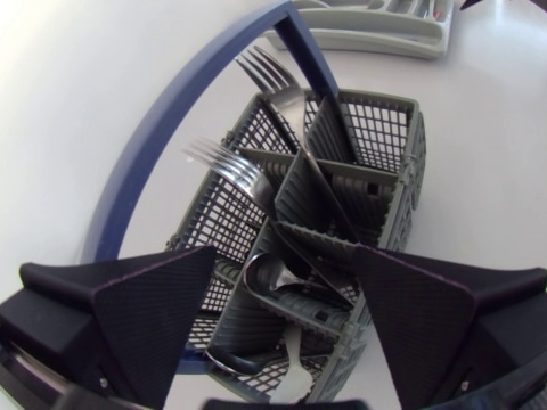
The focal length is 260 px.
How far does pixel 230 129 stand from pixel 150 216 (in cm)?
20.6

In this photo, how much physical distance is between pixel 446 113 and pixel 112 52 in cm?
68.8

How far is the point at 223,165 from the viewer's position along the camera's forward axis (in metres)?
0.145

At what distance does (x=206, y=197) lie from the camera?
0.210m

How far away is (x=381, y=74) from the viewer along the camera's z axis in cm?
32.3

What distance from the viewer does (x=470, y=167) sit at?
21.9 cm

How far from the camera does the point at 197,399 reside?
0.806ft

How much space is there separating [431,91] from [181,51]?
2.099ft

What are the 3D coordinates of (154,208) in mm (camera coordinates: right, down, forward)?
(-209, 10, 420)

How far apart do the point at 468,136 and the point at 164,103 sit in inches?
12.09

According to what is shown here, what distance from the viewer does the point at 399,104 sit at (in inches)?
6.28

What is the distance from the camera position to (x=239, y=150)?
0.217 meters

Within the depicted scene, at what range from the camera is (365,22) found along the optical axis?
0.355m

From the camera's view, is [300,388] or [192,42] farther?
[192,42]

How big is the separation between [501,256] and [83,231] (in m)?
0.788

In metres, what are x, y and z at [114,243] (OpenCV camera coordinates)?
(-0.057, 0.014, 0.079)

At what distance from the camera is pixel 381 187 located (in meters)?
0.167

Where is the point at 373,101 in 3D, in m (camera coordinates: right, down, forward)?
(0.075, -0.077, 0.174)

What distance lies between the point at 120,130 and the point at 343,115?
0.574 metres

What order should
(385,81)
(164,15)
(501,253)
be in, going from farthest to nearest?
(164,15) → (385,81) → (501,253)

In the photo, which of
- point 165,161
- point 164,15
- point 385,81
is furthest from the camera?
point 164,15

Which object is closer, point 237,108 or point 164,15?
point 237,108

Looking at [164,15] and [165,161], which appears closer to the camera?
[165,161]
